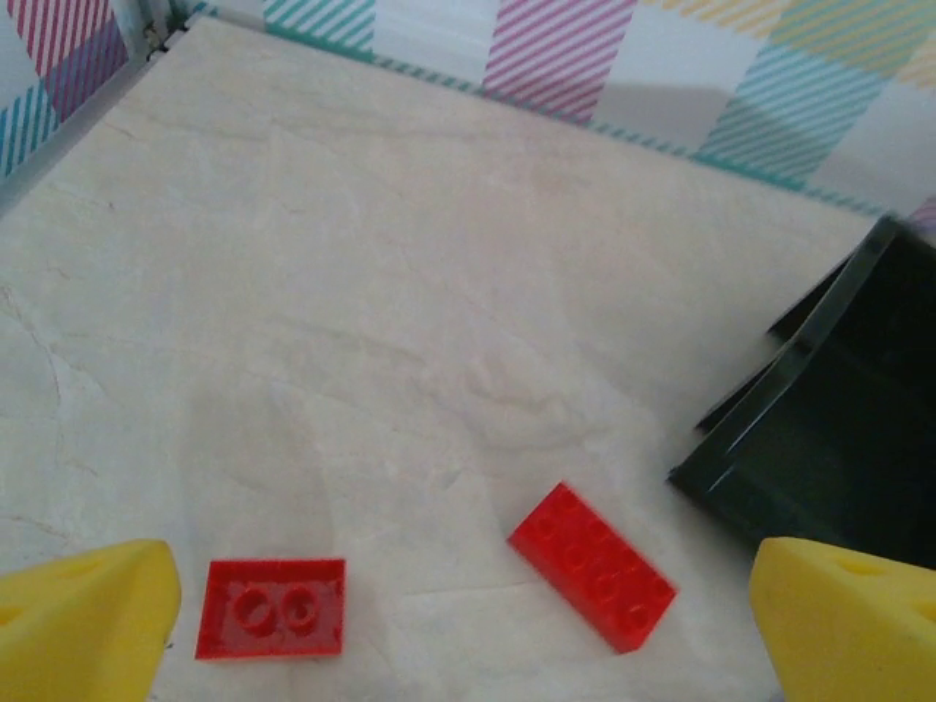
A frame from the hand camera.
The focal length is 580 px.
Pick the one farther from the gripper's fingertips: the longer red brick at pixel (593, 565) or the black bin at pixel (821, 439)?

the black bin

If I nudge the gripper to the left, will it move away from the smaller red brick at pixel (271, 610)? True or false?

false

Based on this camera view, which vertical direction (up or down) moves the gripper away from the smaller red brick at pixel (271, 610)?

up

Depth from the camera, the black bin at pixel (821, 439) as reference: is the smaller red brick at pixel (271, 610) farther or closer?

closer

